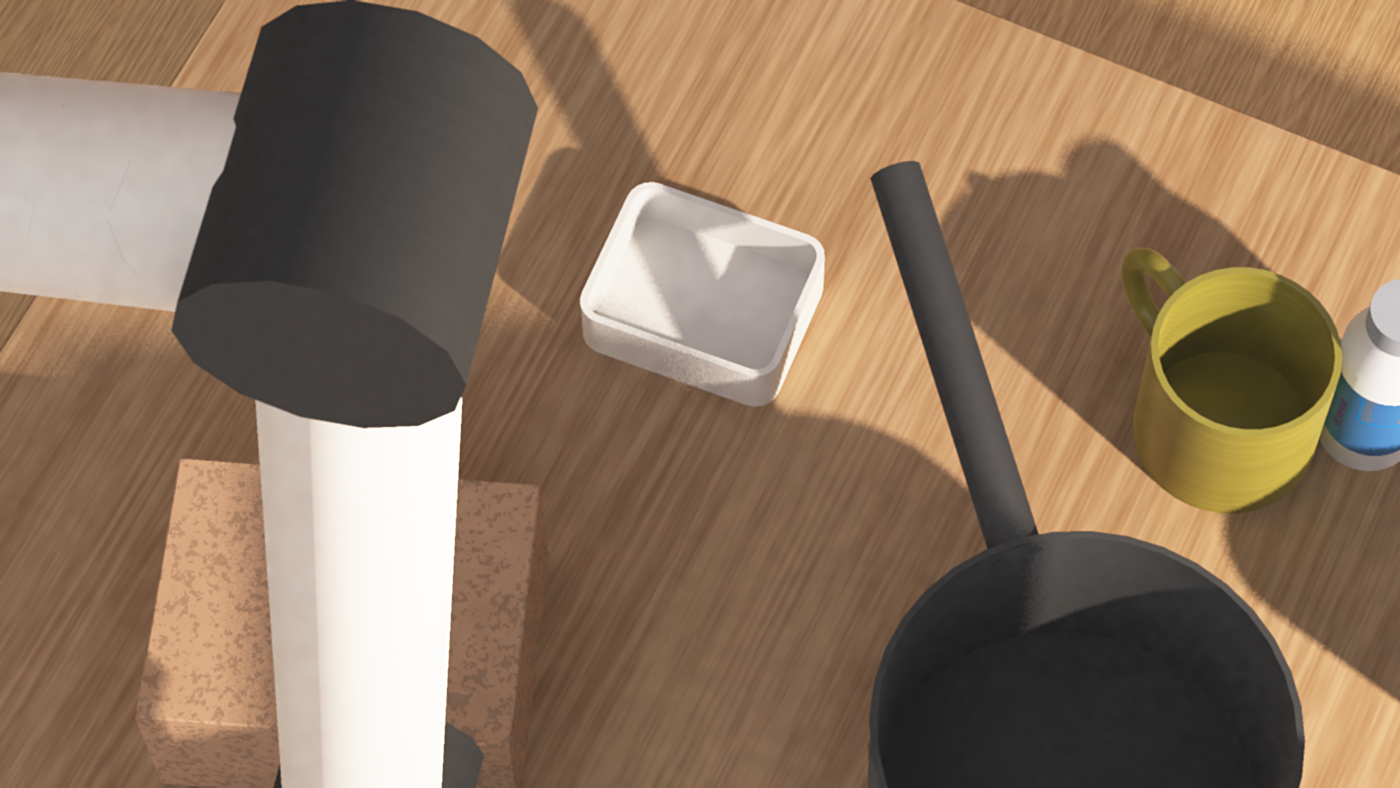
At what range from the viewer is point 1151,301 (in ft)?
5.071

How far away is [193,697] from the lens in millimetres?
1413

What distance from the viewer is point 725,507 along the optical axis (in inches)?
60.31

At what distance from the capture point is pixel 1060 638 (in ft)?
4.917

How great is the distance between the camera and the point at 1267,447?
4.830 feet

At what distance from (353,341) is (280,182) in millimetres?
41

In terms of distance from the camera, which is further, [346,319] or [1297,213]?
[1297,213]

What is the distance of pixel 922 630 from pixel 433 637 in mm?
407

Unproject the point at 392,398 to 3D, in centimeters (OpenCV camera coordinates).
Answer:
(-7.4, 0.1, 85.3)

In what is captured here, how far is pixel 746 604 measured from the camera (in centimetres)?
151.1

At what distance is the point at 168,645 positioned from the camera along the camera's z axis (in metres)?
1.423

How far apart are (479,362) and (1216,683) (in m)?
0.352

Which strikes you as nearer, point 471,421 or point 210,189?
point 210,189

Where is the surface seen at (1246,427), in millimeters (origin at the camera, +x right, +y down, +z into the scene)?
(238, 15, 1543)

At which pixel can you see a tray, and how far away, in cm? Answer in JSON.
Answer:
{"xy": [702, 294], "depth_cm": 157.6}

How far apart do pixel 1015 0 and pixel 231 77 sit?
880 millimetres

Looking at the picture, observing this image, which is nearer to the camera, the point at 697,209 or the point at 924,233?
the point at 924,233

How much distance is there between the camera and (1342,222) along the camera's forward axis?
1.593 metres
